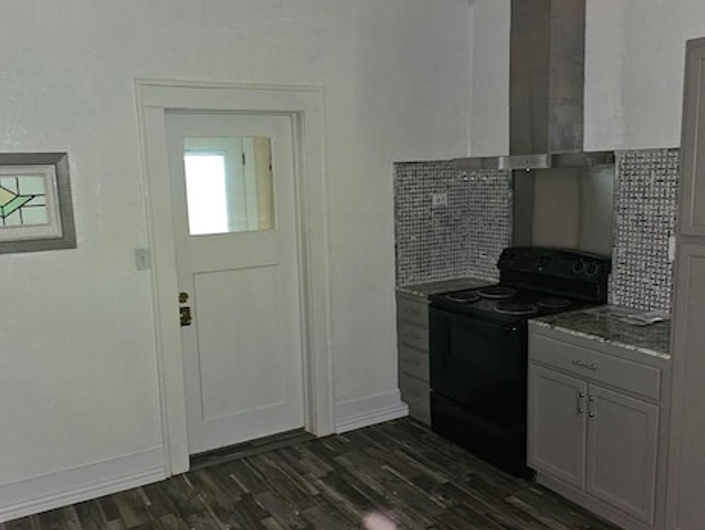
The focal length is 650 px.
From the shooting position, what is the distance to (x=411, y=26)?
4.14m

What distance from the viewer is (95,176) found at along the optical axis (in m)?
3.23

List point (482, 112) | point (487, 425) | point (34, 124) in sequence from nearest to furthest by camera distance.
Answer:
point (34, 124) < point (487, 425) < point (482, 112)

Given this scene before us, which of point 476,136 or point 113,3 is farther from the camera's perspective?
point 476,136

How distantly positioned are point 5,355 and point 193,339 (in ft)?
3.28

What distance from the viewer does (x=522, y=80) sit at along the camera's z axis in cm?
368

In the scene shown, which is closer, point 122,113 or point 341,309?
point 122,113

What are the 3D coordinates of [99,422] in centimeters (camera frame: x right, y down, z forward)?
(-133, 83, 337)

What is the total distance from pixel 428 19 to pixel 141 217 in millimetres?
2206

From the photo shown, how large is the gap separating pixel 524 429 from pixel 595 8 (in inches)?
89.0

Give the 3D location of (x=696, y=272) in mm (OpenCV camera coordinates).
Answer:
(1326, 31, 2538)

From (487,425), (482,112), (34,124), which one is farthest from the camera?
(482,112)

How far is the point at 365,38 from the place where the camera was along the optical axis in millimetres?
3984

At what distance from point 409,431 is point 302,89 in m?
2.21

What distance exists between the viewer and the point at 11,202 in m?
3.06

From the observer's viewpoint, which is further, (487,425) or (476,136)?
(476,136)

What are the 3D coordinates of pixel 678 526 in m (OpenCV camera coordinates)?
(1.35, 1.08, 2.68)

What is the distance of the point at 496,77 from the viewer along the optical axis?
13.8 ft

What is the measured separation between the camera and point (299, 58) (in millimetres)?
3768

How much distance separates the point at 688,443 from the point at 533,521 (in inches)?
32.2

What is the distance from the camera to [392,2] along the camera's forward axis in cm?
405

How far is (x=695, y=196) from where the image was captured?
2523 mm

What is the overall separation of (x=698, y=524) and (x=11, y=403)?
3133 mm
